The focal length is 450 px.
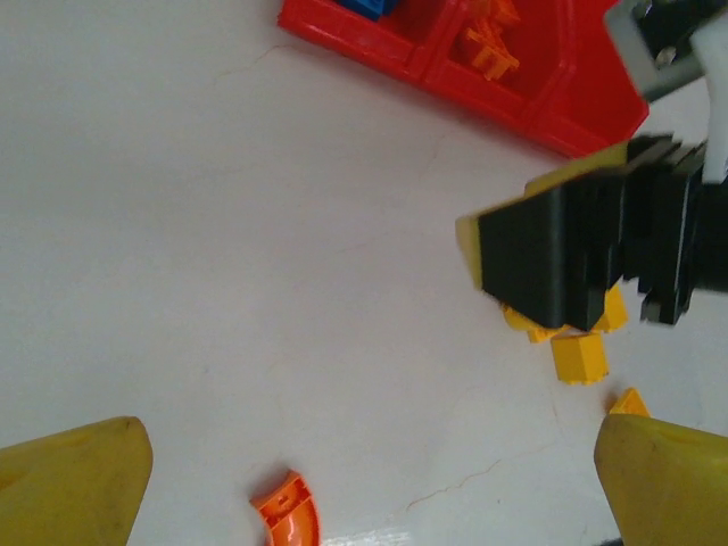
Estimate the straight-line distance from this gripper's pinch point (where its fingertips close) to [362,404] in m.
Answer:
0.232

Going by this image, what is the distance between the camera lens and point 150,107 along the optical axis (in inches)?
11.34

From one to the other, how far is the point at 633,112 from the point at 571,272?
0.367 meters

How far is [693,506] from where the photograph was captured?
6.7cm

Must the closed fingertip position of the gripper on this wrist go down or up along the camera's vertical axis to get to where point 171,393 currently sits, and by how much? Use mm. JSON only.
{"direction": "down", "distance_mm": 36}

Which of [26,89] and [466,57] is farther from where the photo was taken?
[466,57]

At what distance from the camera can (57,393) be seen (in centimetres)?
23.6

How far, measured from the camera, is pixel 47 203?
0.822 ft

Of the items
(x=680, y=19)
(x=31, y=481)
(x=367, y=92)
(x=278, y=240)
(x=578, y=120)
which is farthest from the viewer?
(x=578, y=120)

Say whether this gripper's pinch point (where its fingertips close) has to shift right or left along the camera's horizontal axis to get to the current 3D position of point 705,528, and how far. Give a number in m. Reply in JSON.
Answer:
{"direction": "right", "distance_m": 0.049}

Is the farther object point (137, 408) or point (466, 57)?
point (466, 57)

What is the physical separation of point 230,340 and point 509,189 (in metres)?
0.299

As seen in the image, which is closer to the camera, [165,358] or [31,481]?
[31,481]

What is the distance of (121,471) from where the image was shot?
0.276 feet

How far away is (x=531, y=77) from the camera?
0.406 metres

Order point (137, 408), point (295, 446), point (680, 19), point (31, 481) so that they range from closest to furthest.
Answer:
1. point (31, 481)
2. point (680, 19)
3. point (137, 408)
4. point (295, 446)

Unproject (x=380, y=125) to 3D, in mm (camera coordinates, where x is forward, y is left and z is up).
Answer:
(375, -13, 123)

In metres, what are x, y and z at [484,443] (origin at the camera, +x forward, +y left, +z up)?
(0.362, -0.097, -0.139)

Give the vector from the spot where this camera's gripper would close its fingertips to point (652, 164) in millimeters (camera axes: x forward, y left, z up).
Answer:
(68, -103, 74)

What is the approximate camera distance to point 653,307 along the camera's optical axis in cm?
17.1

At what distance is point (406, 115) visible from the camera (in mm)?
391

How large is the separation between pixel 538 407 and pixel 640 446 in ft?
1.141

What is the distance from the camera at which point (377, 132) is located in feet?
1.219

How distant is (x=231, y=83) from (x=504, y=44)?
0.281 m

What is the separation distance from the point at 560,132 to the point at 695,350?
1.092 feet

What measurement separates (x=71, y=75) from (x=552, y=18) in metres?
0.391

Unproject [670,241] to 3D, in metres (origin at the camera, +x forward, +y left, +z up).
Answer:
(0.156, -0.108, 0.011)
